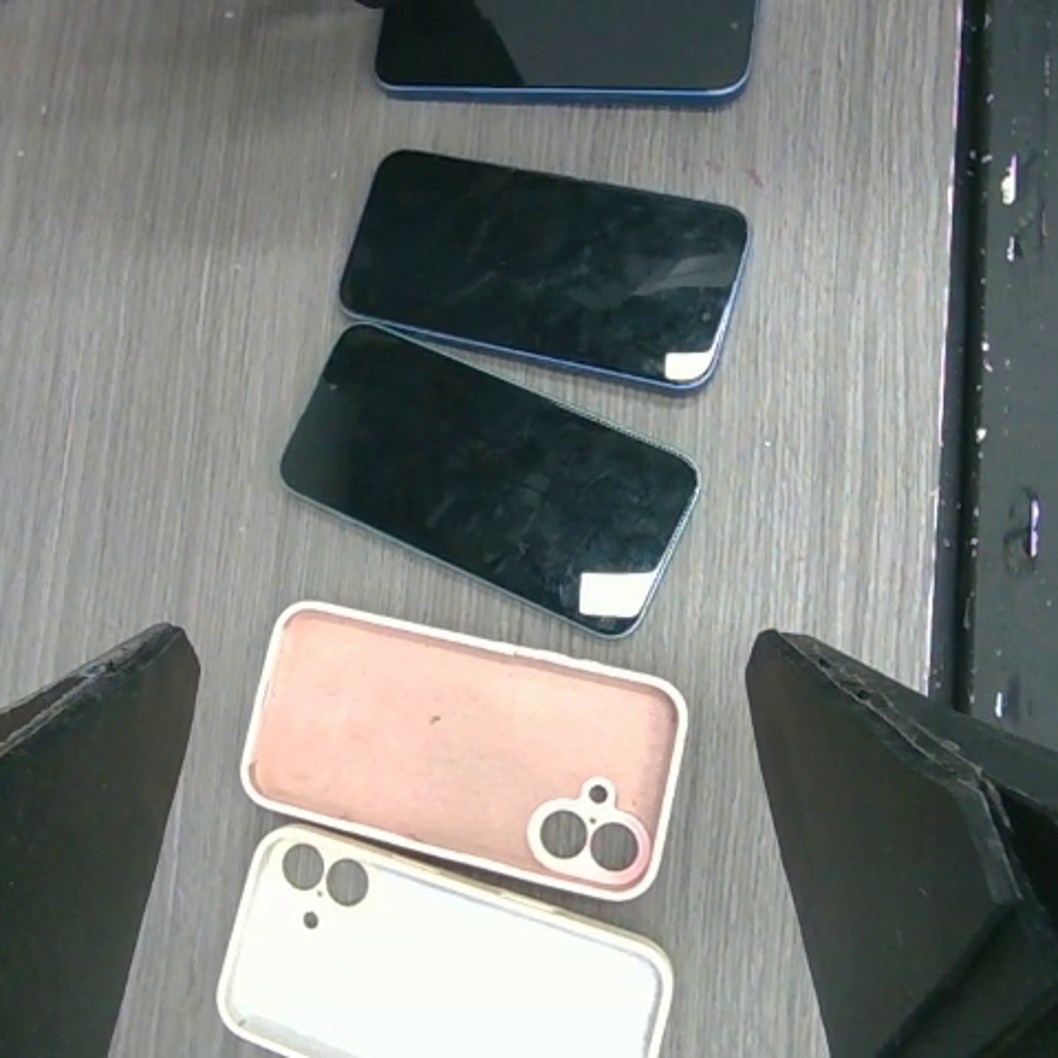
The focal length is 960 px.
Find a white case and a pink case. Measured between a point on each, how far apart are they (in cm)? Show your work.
White case: at (441, 970), depth ≈ 32.8 cm
Pink case: at (463, 746), depth ≈ 33.8 cm
Difference across the image ≈ 7.6 cm
Depth difference = 33.8 − 32.8 = 1.0 cm
Straight-line distance = √(difference across the image² + depth difference²) = √(7.6² + 1.0²) = 7.7 cm
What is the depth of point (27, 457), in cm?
38.9
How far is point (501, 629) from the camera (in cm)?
34.4
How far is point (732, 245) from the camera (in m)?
0.34
